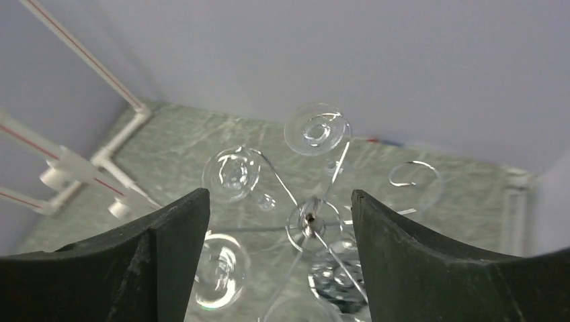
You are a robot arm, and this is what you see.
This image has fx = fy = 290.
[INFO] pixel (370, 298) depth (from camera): 11.5 centimetres
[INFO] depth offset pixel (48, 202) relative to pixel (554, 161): 27.9 centimetres
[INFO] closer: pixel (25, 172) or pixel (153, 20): pixel (153, 20)
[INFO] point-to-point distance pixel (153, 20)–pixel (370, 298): 72.2 centimetres
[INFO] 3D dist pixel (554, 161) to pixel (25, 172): 124.1 centimetres
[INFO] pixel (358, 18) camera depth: 43.9 centimetres
